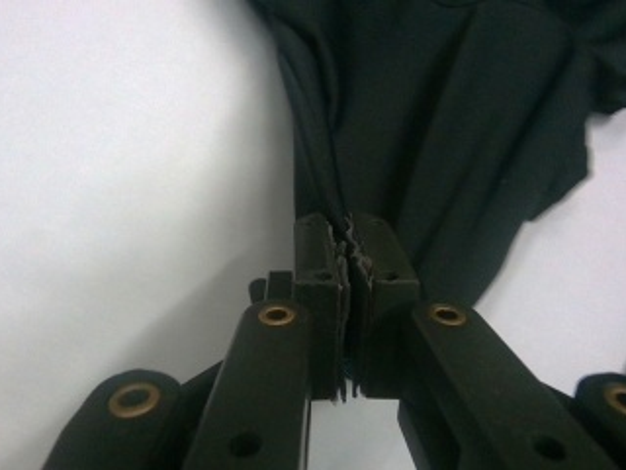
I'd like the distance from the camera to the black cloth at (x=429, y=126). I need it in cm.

18.1

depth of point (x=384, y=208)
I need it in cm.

16.9

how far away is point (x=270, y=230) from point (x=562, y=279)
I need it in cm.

12.4

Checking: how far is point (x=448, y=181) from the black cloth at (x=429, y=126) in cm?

2.5

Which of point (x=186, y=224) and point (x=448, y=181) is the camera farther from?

point (x=448, y=181)

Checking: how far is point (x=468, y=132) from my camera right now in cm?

18.9

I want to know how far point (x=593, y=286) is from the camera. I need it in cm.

18.3

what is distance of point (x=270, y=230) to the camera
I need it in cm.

15.9

